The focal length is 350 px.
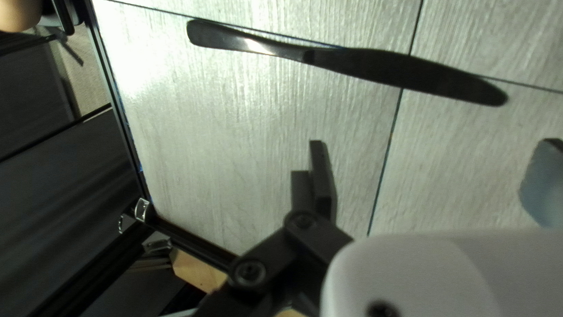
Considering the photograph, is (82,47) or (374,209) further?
(82,47)

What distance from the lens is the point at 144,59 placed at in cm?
33.9

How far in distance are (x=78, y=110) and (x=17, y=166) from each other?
1.120m

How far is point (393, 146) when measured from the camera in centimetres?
25.1

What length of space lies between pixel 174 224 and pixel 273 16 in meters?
0.362

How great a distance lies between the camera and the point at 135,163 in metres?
0.464

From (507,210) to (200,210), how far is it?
0.332 meters

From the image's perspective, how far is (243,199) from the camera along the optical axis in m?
0.383

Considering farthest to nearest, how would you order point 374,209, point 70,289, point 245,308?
point 70,289
point 374,209
point 245,308

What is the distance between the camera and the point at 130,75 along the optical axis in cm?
36.5

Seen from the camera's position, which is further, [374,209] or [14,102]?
[14,102]

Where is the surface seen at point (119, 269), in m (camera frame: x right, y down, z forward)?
(-0.217, 0.149, 0.472)

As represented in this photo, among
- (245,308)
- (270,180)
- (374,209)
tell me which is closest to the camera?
(245,308)

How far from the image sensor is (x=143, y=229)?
0.506m

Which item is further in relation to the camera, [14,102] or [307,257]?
[14,102]

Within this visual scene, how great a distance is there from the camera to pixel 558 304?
0.067 m

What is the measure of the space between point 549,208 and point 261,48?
0.662ft

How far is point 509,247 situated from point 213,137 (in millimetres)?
299

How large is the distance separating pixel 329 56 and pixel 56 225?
107.3 cm

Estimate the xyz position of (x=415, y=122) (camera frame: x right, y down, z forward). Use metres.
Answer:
(0.089, -0.024, 0.232)

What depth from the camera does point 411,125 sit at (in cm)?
23.5

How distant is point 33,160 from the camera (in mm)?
1223

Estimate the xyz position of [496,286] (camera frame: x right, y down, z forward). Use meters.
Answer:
(0.044, 0.026, 0.071)
